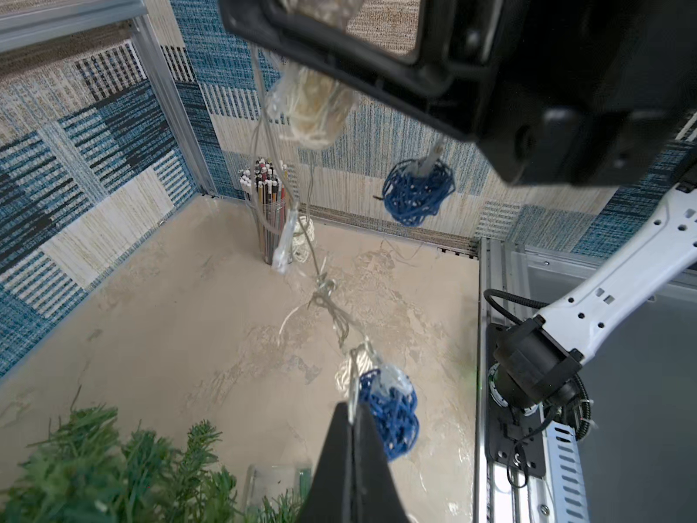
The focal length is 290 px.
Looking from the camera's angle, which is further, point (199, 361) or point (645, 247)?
point (199, 361)

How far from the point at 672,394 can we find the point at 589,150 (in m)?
0.608

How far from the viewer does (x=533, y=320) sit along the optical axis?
13.43 inches

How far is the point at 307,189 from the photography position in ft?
2.378

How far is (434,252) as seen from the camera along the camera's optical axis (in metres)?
0.630

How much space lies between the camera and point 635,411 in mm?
421

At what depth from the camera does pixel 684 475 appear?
0.373 metres

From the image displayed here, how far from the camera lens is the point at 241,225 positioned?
69.8 cm

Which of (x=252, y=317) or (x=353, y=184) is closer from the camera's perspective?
(x=252, y=317)

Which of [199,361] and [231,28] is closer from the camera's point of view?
[231,28]

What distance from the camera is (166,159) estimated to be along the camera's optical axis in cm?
71.8

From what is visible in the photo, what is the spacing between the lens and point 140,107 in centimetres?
63.1

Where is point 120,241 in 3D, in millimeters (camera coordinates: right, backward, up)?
(-497, -651, 41)

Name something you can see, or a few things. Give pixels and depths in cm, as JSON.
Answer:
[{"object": "dark blue ball", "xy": [393, 420], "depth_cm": 10.7}]

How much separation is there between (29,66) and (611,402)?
100.7 cm

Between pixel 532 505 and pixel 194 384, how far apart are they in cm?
48.6

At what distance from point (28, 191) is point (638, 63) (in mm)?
731

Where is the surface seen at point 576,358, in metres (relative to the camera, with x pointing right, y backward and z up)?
(0.243, -0.307, -0.097)
